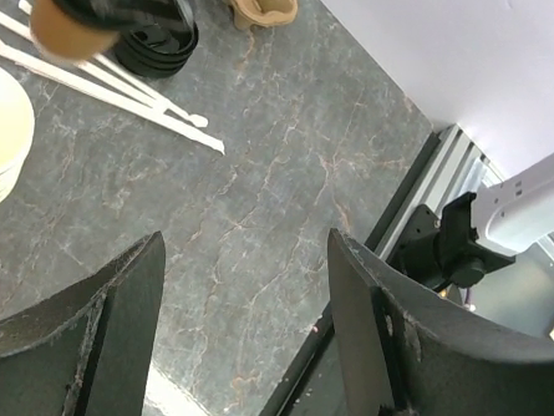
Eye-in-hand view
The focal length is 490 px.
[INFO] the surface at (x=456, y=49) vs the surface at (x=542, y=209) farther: The surface at (x=456, y=49).
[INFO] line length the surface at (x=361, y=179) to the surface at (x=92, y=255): 37.5 centimetres.
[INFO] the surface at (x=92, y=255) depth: 44.9 centimetres.
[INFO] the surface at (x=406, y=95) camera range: 80.3 centimetres.
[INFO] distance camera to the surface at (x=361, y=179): 67.5 centimetres.
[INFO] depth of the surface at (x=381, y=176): 69.9 centimetres.
